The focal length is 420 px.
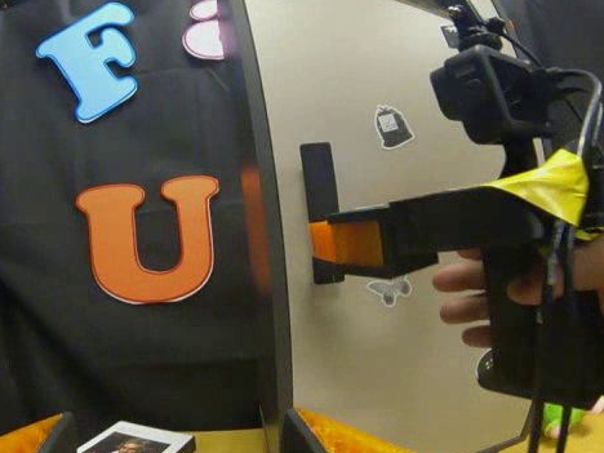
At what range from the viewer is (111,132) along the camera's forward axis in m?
0.824

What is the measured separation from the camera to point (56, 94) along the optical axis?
2.635 ft

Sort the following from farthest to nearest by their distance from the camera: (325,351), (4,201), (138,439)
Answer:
1. (4,201)
2. (138,439)
3. (325,351)

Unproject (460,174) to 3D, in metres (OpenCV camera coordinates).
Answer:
(0.178, -0.063, 0.431)

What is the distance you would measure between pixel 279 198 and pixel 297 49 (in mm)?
182

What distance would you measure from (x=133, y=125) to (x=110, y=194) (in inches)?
7.34

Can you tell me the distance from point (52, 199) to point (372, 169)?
0.706 meters

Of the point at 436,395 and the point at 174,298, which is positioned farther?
the point at 174,298

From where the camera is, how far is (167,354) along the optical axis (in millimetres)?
784

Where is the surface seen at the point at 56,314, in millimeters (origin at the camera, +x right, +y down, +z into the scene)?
(-510, 215, 740)

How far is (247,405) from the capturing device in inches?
31.97

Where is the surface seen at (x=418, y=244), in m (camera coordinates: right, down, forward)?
(0.050, 0.008, 0.171)

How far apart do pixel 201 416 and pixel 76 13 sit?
1.166 meters

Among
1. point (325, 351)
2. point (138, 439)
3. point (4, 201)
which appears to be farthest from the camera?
point (4, 201)

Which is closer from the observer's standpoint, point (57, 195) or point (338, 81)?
point (338, 81)

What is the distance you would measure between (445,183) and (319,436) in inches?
14.23

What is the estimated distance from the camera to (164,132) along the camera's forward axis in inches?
33.33

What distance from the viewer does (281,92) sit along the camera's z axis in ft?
1.303

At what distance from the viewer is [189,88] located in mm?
871

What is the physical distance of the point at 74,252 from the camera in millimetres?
773

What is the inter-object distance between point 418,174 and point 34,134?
0.824 metres

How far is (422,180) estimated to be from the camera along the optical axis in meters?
0.422

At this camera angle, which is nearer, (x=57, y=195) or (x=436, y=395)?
(x=436, y=395)
